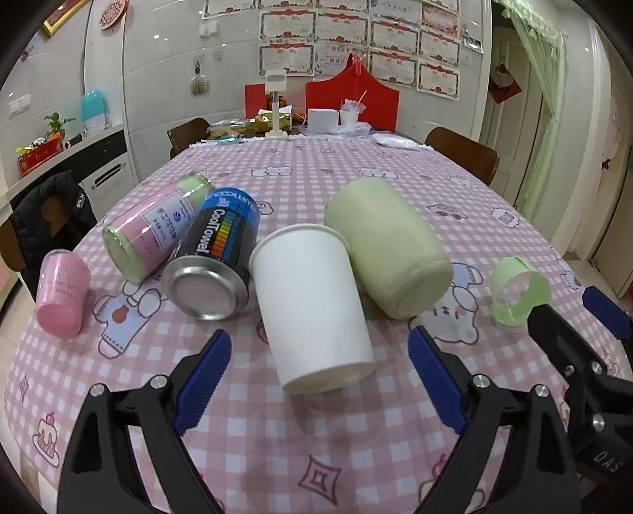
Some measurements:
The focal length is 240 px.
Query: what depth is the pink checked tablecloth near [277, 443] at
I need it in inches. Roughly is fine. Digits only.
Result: 4
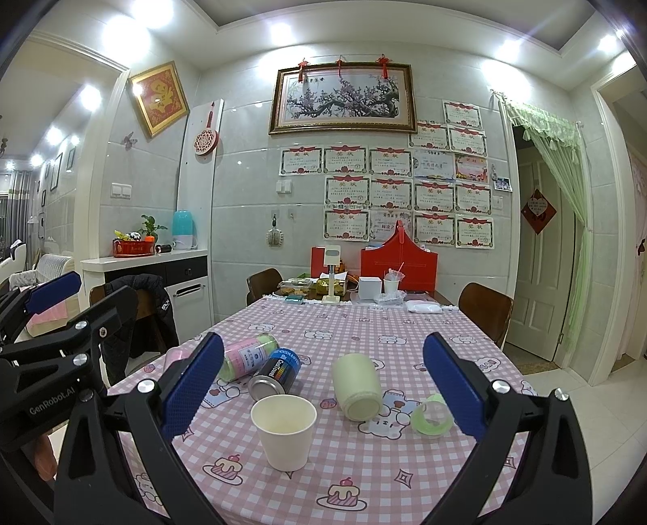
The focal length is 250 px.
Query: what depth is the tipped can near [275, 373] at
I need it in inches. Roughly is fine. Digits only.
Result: 14
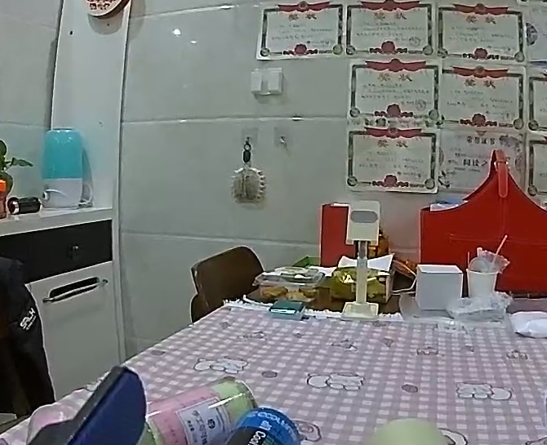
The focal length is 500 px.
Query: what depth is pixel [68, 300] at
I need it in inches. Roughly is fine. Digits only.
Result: 61
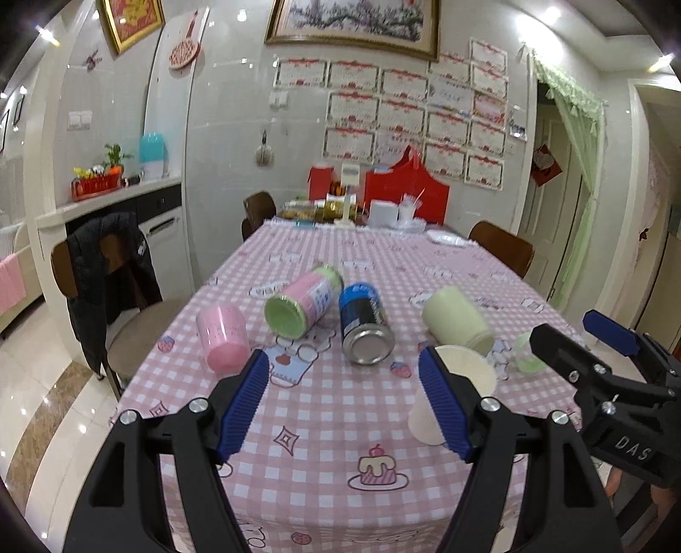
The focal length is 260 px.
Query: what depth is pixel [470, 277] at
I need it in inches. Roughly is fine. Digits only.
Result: 25
